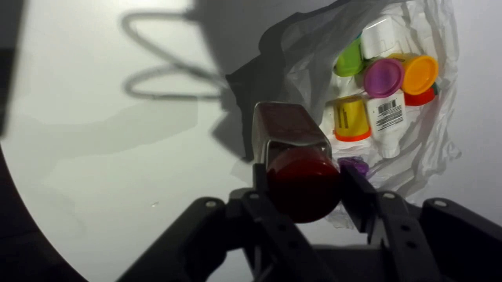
Seen from the camera, the reddish-brown spice jar lies at a depth of 21 centimeters.
To grasp the yellow tub, the gripper must open about 5 centimeters.
The camera depth at the yellow tub is 40 centimeters.
